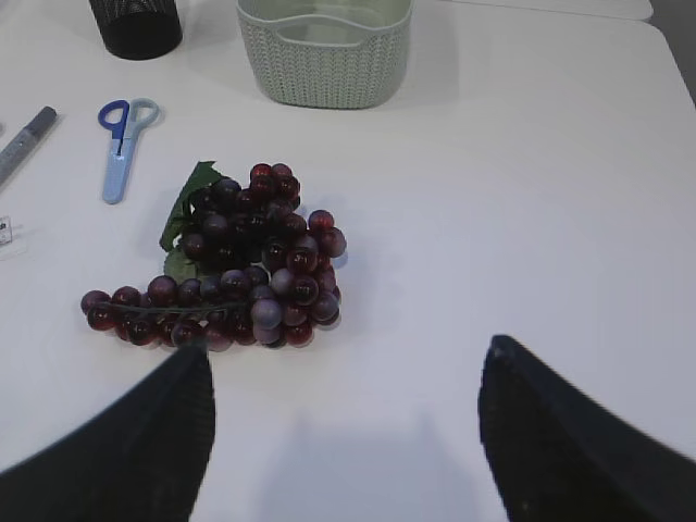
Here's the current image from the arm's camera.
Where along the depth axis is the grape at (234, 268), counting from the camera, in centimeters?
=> 36.5 centimeters
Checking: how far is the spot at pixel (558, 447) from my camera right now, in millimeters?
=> 83 millimeters
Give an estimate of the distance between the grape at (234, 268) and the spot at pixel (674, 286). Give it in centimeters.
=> 32.5 centimeters
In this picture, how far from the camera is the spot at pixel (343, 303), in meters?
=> 0.382 meters
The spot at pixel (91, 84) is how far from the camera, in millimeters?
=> 521 millimeters
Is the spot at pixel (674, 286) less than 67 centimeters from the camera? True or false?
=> true
